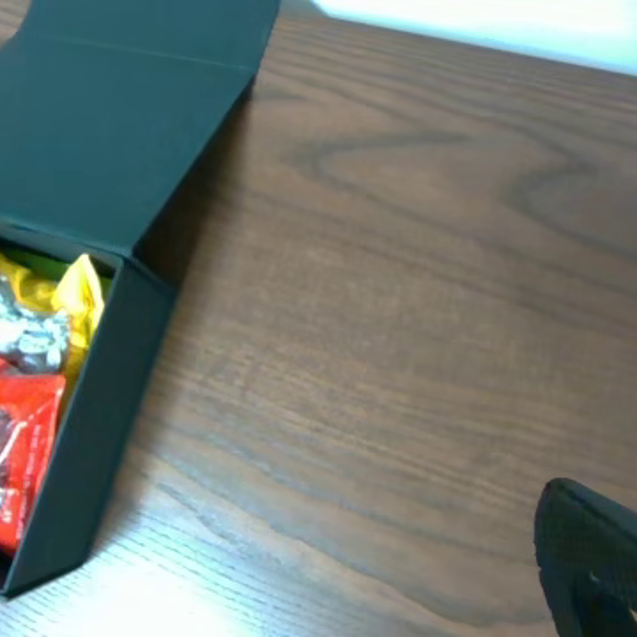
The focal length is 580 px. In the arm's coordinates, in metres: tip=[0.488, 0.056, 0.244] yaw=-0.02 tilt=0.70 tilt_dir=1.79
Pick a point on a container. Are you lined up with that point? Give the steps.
Container: at (121, 383)
Spot straight below the gripper: (334, 479)
Error right in the image ≈ -0.121 m
Error up in the image ≈ 0.055 m
Image right, in the arm's axes = (cos(yaw), sin(yaw)) = (cos(-0.02), sin(-0.02)) = (1.000, -0.020)
Image up, in the arm's axes = (-sin(yaw), cos(yaw)) = (0.020, 1.000)
Move = error right * image right + error up * image up = -0.121 * (1.000, -0.020) + 0.055 * (0.020, 1.000) = (-0.120, 0.057) m
Goal = tip + move = (0.488, 0.056) + (-0.120, 0.057) = (0.368, 0.113) m
Length of the move = sqrt((-0.120)^2 + 0.057^2) = 0.133 m
Lined up (within 0.02 m)? 0.133 >= 0.02, so no
